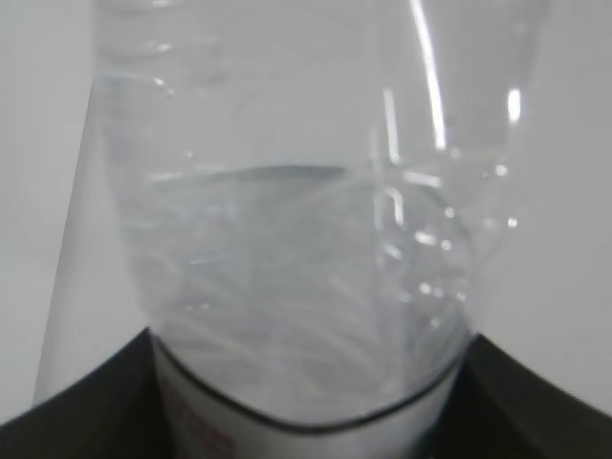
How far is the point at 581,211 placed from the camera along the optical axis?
0.906ft

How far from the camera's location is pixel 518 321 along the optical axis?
26.2 centimetres

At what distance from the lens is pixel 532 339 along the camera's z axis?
10.15 inches

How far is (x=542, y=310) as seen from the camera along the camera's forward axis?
0.263m
